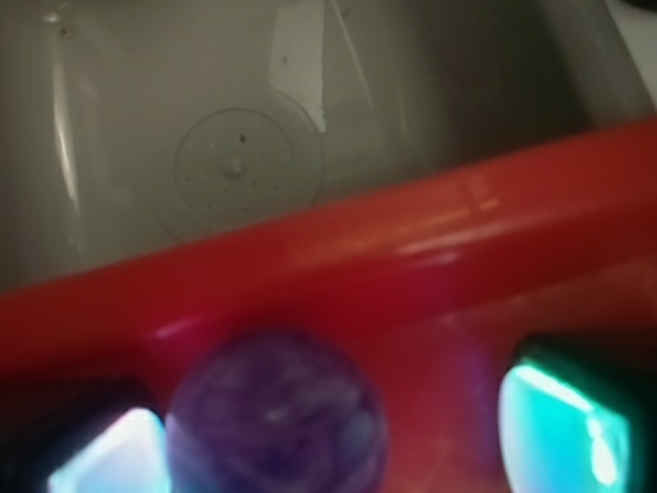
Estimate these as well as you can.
**Question:** distance camera the surface at 255,64
**Answer:** 14.6 cm

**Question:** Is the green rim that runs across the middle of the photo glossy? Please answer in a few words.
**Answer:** The rim is glossy, but red, not green.

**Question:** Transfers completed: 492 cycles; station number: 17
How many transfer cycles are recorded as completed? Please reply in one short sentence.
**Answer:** A total of 492 transfer cycles are recorded as completed.

**Question:** distance camera the surface at 196,173
**Answer:** 14.1 cm

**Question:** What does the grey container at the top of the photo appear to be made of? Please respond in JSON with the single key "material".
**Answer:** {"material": "plastic"}

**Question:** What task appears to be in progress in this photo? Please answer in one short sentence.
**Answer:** The gripper appears to be picking up or placing a purple ball at a red tray.

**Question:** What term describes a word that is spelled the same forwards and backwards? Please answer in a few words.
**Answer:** A palindrome.

